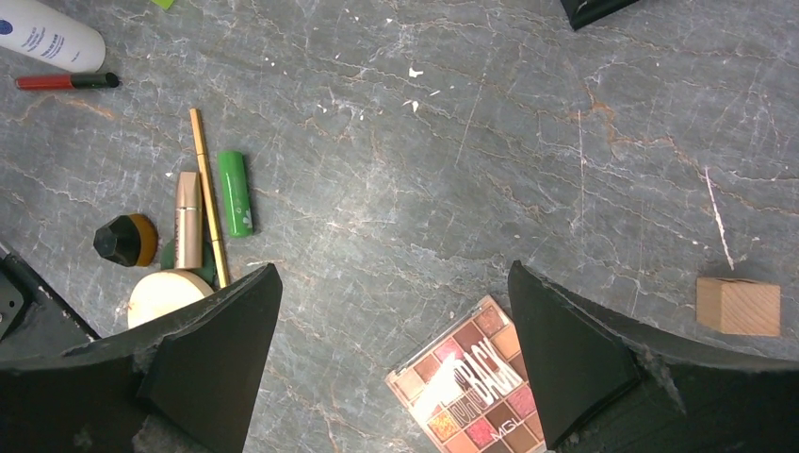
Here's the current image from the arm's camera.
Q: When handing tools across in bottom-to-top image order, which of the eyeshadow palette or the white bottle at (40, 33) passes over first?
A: the eyeshadow palette
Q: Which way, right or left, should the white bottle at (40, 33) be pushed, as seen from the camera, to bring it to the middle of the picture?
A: right
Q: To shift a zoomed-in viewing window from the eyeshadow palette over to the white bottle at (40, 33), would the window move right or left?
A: left
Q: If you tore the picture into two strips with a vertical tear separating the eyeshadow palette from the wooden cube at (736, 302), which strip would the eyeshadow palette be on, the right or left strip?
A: left
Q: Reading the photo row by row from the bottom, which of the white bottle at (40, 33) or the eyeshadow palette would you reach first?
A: the eyeshadow palette
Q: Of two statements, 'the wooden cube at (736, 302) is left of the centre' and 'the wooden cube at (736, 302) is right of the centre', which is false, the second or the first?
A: the first
